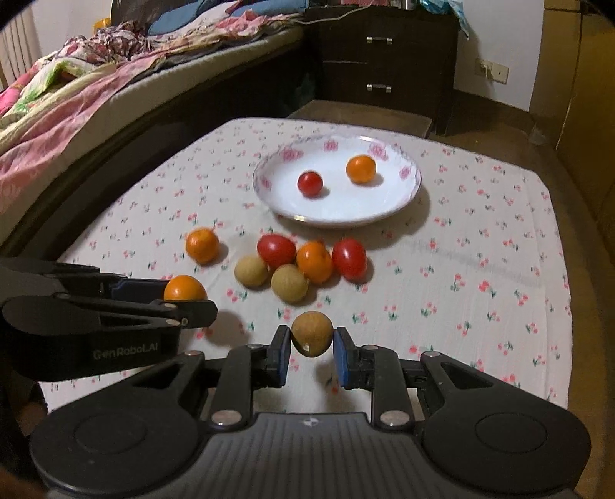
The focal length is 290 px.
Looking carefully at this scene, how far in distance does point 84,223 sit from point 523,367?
581mm

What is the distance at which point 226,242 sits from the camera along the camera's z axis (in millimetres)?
293

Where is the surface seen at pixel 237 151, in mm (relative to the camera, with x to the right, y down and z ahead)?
(-118, -186, 428)

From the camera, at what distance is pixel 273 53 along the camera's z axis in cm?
72.0

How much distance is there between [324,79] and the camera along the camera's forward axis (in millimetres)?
977

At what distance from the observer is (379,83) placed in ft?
2.991

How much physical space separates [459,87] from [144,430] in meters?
1.602

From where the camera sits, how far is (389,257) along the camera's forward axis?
26.2 cm

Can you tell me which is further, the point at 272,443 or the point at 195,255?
the point at 195,255

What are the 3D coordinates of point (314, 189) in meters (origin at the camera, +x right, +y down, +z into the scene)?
(0.004, -0.086, 0.309)

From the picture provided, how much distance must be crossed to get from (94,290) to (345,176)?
296 mm

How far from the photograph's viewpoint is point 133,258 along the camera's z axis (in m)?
0.289

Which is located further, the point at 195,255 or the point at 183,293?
the point at 195,255

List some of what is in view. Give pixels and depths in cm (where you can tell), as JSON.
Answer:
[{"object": "bed", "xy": [77, 88]}, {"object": "dark drawer chest", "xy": [384, 58], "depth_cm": 82.5}, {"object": "tan longan", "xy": [311, 333], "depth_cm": 14.0}]

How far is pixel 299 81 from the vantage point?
92.1 cm

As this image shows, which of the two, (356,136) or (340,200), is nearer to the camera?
(340,200)

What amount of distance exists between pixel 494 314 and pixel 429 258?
0.082 metres

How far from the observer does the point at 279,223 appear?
0.994ft
